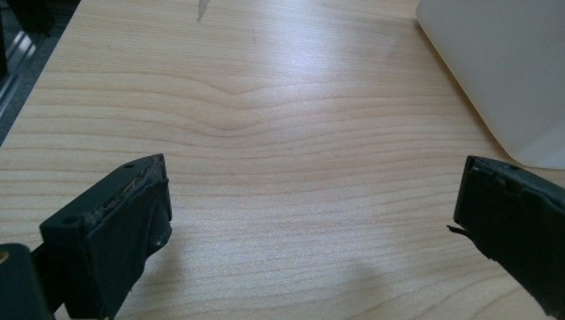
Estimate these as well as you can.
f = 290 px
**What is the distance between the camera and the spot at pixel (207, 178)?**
124 millimeters

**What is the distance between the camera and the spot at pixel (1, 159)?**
112 millimeters

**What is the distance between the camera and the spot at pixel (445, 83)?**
198 millimeters

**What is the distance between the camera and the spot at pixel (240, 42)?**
183 millimeters

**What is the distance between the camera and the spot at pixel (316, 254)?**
114 millimeters

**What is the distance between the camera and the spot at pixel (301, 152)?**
141 millimeters

